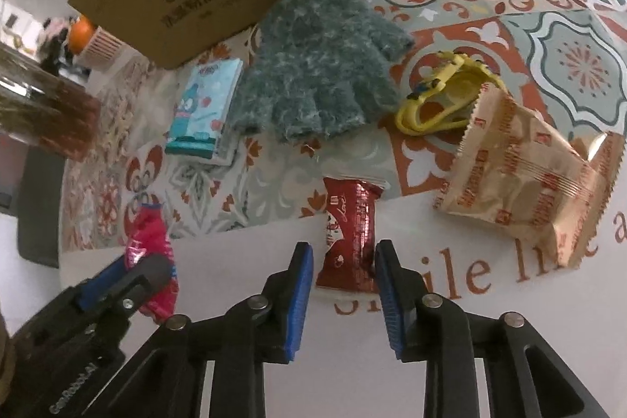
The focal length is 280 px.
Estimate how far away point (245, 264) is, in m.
0.158
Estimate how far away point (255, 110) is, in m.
0.126
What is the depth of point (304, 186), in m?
0.156
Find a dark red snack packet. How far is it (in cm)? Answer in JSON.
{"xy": [346, 271], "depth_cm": 11.2}
